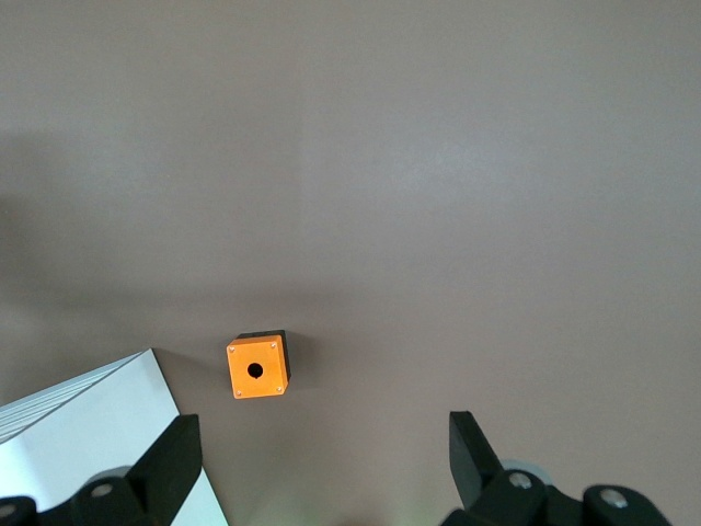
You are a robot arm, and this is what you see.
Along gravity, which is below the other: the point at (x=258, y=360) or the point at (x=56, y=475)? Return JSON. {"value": "point at (x=258, y=360)"}
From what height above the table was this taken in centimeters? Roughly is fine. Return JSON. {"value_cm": 63}
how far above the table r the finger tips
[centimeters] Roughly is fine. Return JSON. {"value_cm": 47}
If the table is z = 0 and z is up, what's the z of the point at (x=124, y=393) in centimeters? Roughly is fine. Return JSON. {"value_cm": 11}
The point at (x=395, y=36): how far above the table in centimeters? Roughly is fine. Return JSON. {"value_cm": 0}
